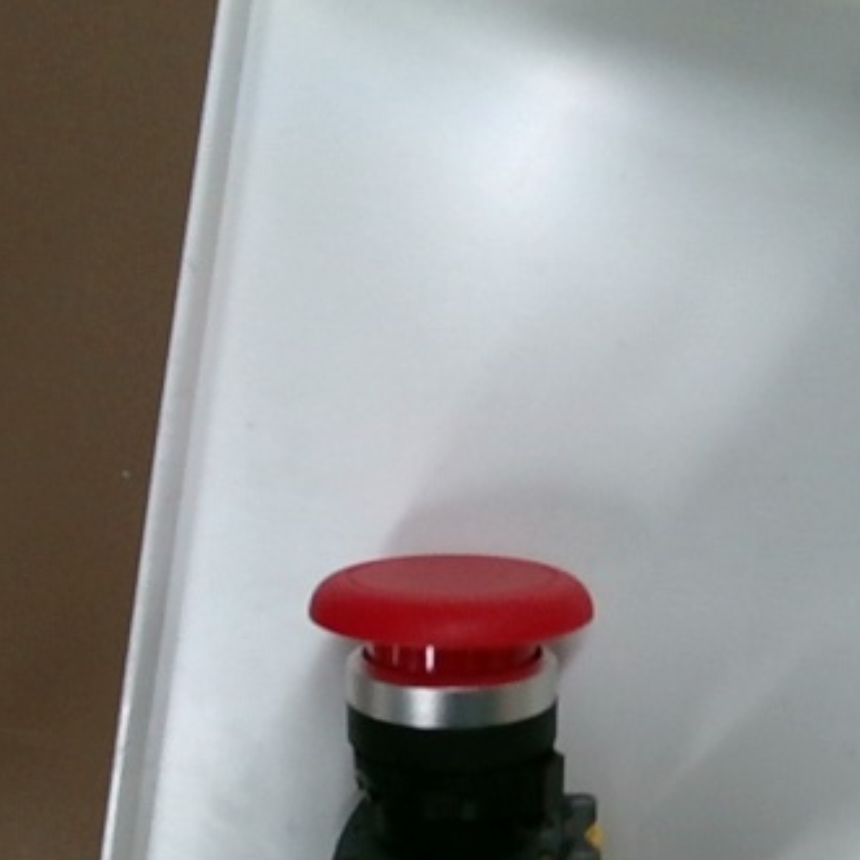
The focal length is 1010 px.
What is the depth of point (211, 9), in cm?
17.0
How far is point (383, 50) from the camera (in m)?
0.156
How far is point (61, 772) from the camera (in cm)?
18.8
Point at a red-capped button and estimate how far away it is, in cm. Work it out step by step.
Pixel: (440, 617)
Edges: (315, 618), (588, 618)
Apparent span = 588 - 315 = 273 px
Actual span: about 3.8 cm
Depth = focal length * actual span / apparent span = 1010 * 3.8 / 273 = 14.1 cm
